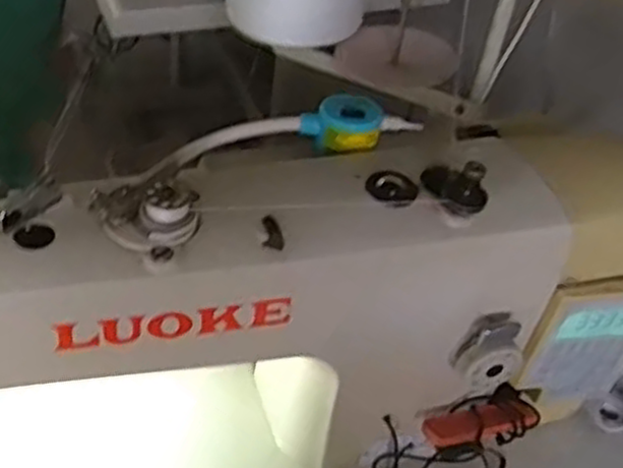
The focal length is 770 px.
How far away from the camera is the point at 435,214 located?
1.468 ft

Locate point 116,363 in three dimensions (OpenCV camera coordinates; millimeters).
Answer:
(-105, 70, 402)

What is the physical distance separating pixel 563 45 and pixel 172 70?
1426mm

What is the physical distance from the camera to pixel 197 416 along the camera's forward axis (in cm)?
57.6

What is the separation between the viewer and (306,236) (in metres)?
0.415

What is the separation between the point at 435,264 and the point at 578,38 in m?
0.733

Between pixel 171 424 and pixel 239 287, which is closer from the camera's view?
pixel 239 287

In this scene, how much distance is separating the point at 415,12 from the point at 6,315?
980 millimetres

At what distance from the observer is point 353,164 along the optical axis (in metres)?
0.483

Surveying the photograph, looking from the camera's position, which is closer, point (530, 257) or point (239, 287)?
point (239, 287)

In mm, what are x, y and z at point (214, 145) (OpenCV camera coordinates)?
(-64, -57, 504)

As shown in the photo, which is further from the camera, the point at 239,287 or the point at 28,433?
the point at 28,433

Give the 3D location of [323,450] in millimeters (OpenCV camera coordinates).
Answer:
(8, 153, 536)

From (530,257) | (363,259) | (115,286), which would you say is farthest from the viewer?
(530,257)

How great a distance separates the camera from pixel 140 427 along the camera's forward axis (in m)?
0.560

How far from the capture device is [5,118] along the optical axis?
2536mm

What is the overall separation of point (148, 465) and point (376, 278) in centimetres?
23.5

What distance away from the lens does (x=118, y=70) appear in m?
2.354

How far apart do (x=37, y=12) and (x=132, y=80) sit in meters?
0.476

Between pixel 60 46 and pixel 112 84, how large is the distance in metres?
0.334

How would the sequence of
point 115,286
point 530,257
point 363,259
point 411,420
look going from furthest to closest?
point 411,420
point 530,257
point 363,259
point 115,286

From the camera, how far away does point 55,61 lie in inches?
99.86

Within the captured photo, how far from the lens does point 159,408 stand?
57.4 centimetres
